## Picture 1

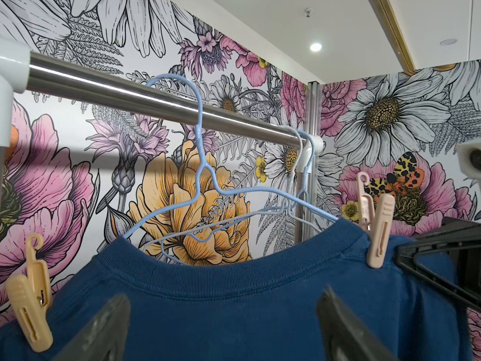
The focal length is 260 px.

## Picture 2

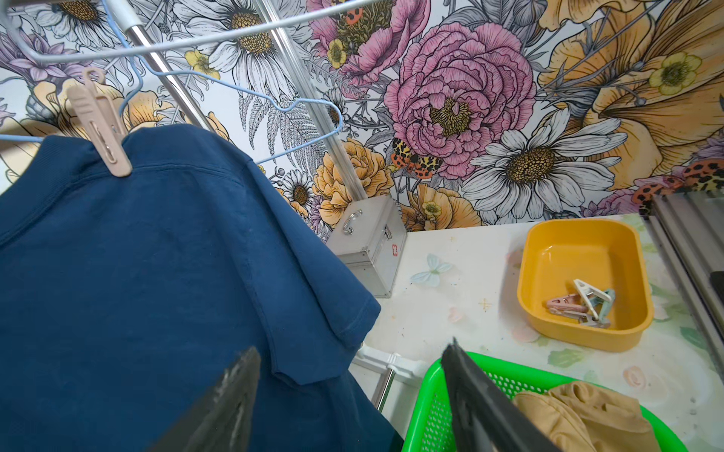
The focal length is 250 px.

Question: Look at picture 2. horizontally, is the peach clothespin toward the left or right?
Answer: left

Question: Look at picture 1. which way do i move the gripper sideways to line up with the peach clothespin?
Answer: right

